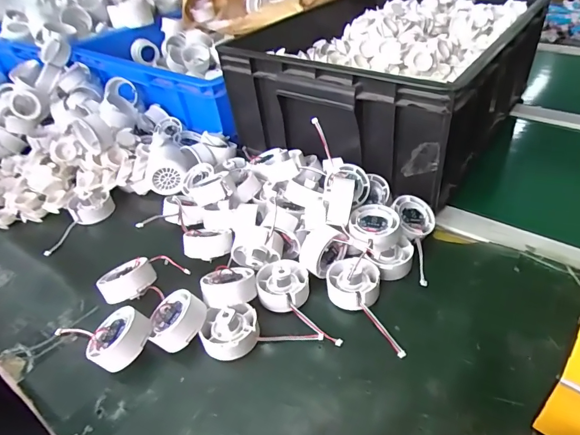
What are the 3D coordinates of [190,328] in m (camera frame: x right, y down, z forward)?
(-0.091, 0.102, 0.383)

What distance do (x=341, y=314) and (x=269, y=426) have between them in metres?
0.13

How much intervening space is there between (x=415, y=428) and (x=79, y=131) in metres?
0.56

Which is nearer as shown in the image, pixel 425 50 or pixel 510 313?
pixel 510 313

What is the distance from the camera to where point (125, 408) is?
36.3 centimetres

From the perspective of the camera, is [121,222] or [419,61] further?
[121,222]

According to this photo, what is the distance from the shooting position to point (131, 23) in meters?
0.92

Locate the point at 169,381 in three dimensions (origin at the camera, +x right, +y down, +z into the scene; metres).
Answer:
(-0.109, 0.149, 0.380)

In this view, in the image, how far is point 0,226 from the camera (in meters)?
0.61

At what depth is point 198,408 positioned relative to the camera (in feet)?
1.18

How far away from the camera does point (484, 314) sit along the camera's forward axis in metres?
0.39

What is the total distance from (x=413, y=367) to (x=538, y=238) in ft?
0.72

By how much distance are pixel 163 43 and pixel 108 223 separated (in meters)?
0.47

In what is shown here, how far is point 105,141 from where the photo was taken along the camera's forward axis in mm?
599

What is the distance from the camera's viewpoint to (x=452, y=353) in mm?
358

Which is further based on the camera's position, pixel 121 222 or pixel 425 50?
pixel 121 222

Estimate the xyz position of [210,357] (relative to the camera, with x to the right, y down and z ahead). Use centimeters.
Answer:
(-7.4, 13.3, 39.2)

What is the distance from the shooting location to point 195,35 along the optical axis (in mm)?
855

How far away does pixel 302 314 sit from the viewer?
412 mm

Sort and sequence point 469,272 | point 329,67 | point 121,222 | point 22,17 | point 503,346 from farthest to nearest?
point 22,17
point 121,222
point 329,67
point 469,272
point 503,346

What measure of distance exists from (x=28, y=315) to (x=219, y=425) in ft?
0.91

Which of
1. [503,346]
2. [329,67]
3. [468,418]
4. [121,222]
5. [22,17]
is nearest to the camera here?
[468,418]

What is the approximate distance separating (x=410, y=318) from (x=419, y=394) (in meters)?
0.08
